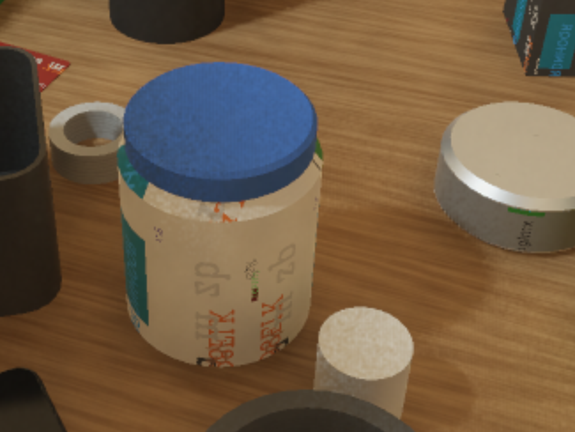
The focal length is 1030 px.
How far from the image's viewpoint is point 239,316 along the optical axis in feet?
1.385

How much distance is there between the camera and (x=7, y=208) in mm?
422

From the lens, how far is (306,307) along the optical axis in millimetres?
458

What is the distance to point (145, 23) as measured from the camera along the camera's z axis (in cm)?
62.9

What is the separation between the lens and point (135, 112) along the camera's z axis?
40.2 cm

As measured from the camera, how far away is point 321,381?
41.9cm

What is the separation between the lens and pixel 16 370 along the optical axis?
0.430 metres
